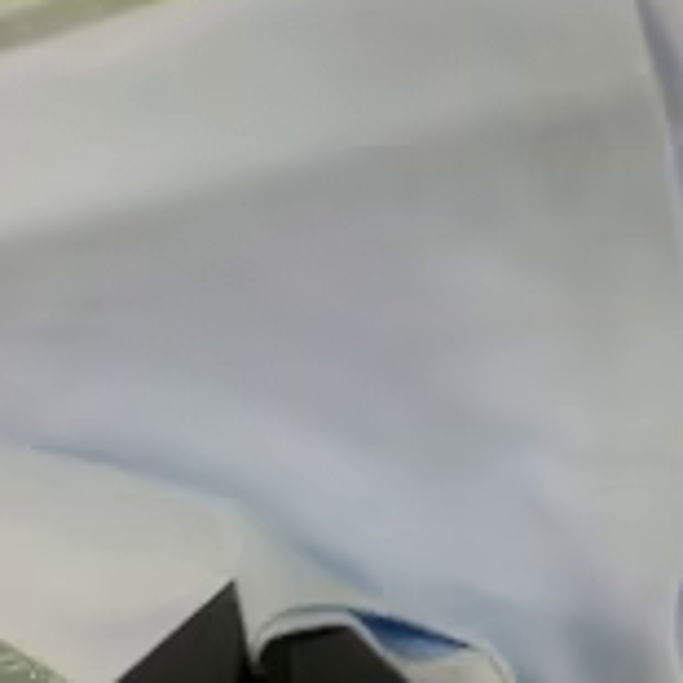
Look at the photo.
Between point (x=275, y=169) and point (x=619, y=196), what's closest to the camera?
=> point (x=619, y=196)
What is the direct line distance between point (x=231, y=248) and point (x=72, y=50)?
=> 2.8 inches
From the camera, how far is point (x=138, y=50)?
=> 10.1 inches
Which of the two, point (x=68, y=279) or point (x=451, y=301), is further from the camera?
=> point (x=68, y=279)
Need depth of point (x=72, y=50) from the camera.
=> 10.6 inches
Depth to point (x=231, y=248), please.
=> 10.1 inches
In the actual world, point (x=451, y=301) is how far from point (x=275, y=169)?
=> 2.1 inches
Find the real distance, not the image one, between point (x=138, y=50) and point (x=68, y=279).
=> 2.7 inches
